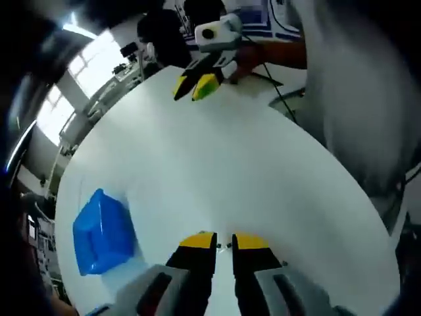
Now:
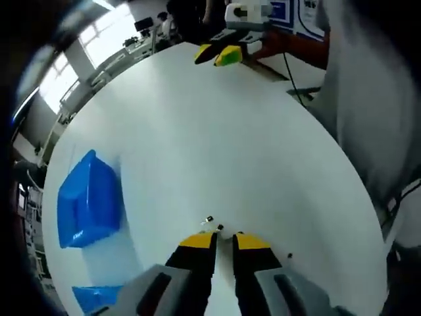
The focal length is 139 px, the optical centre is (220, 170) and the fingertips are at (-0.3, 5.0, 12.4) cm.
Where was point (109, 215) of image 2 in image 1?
[123, 243]
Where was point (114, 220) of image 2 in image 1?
[128, 247]
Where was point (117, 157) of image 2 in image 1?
[124, 192]
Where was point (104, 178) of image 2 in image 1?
[115, 212]
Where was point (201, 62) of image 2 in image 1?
[180, 97]
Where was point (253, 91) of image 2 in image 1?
[238, 112]
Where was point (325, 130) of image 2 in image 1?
[316, 141]
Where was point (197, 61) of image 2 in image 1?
[176, 97]
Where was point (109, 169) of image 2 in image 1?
[118, 203]
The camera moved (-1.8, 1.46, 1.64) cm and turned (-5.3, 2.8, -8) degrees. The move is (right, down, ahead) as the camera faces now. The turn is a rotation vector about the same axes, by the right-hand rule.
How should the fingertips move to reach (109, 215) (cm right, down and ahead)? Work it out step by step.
Same point in image 1: (123, 243)
Lens distortion: too large to triangulate
Depth by eye ~ 12.9 cm
Right of the camera ~ -14.3 cm
Down from the camera ~ 5.7 cm
From the fingertips = (right, down, depth) - fingertips = (-14.3, 5.7, 12.9) - (-0.3, 5.0, 12.4) = (-14.0, 0.7, 0.5) cm
Is that point where the fingertips would close? no
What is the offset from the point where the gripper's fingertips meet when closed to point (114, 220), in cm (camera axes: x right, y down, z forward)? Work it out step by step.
Same point in image 1: (128, 247)
Lens distortion: too large to triangulate
Depth by eye ~ 13.6 cm
Right of the camera ~ -14.1 cm
Down from the camera ~ 6.5 cm
From the fingertips = (right, down, depth) - fingertips = (-14.1, 6.5, 13.6) - (-0.3, 5.0, 12.4) = (-13.8, 1.5, 1.2) cm
Is that point where the fingertips would close? no
